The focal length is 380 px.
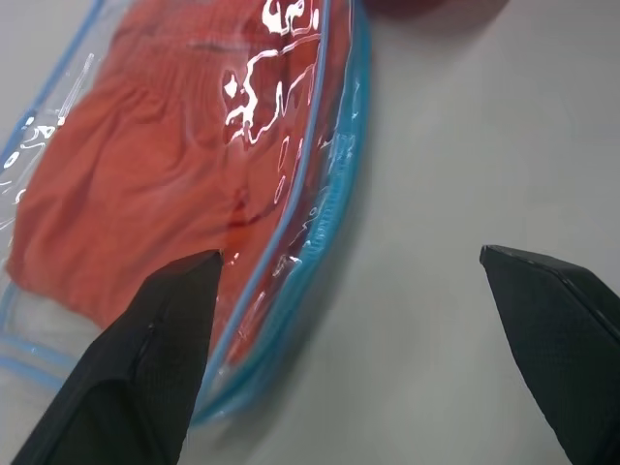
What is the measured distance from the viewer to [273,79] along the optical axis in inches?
6.84

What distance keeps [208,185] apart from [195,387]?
10.7cm

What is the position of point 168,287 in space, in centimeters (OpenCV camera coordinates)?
(-2.7, 1.0, 7.3)

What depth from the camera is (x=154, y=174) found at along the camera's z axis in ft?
0.60

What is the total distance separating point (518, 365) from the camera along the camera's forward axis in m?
0.09

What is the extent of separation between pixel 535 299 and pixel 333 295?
0.09m

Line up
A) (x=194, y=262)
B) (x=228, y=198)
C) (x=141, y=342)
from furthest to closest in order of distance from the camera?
1. (x=228, y=198)
2. (x=194, y=262)
3. (x=141, y=342)

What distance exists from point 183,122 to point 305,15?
0.248 feet

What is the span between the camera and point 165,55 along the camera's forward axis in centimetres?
19.6

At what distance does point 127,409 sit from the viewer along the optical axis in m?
0.06

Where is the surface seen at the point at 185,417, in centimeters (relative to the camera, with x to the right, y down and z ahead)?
(-2.4, 3.5, 7.3)

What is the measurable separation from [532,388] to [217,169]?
0.464ft

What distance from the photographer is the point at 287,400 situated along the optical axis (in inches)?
6.08

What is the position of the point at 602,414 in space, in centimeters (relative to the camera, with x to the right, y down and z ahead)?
(4.8, 2.9, 6.1)

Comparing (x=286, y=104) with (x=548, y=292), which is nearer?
(x=548, y=292)

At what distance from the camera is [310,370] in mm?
155

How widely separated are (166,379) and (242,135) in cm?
12.8

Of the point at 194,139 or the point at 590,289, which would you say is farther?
the point at 194,139

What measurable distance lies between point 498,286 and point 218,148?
0.430ft

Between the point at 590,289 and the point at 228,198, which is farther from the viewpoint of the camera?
the point at 228,198

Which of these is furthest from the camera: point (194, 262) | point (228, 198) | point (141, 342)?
point (228, 198)

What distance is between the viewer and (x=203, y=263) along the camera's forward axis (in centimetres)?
8.7

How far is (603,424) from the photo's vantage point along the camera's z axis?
0.06 metres
